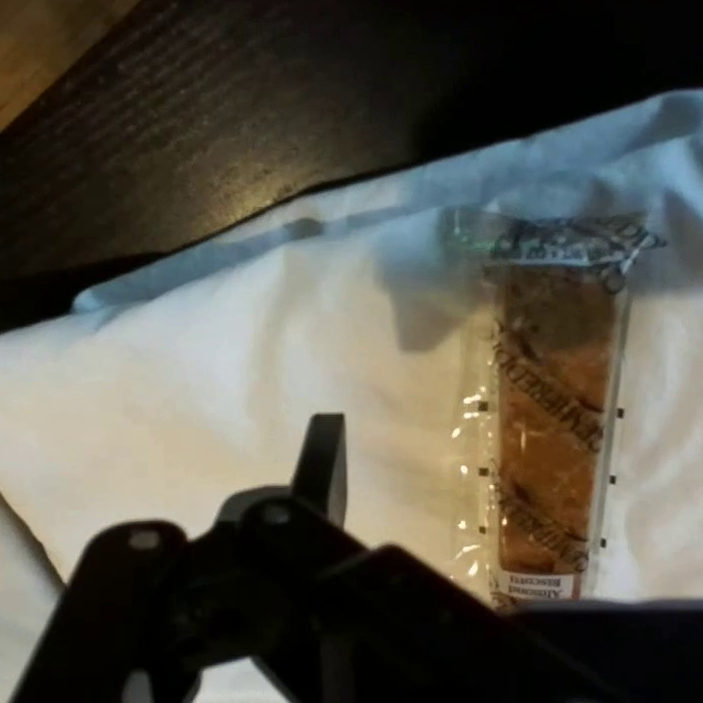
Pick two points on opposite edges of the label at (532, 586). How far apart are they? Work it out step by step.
Actual size ≈ 2.2 cm
Edge pixels: (495, 584), (577, 589)
Size in the image = √((577 - 495)² + (589 - 584)²) = 82 px
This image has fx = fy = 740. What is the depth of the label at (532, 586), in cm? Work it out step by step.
Depth = focal length · actual size / size in the image = 740 · 2.2 / 82 = 19.9 cm
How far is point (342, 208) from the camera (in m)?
0.190
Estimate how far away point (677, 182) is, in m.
0.162
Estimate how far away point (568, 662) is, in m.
0.075
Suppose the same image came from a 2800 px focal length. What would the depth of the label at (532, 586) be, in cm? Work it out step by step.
Depth = focal length · actual size / size in the image = 2800 · 2.2 / 82 = 75.1 cm
